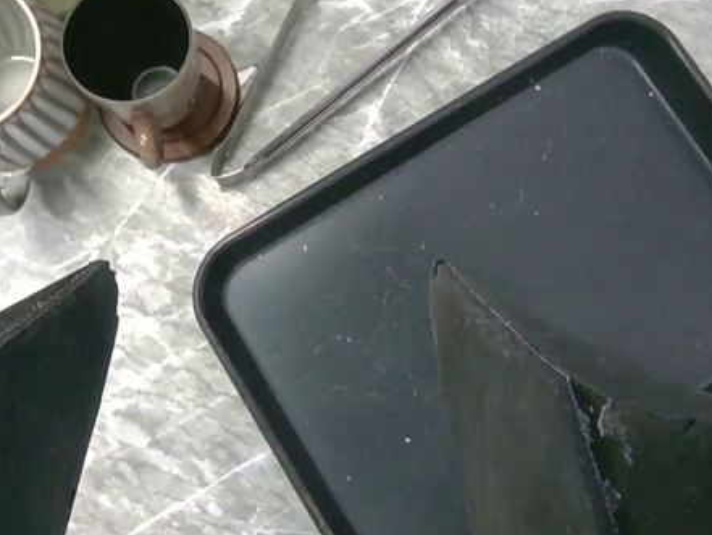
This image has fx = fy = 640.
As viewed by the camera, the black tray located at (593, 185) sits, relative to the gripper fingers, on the right.
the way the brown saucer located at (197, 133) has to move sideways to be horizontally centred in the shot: right.
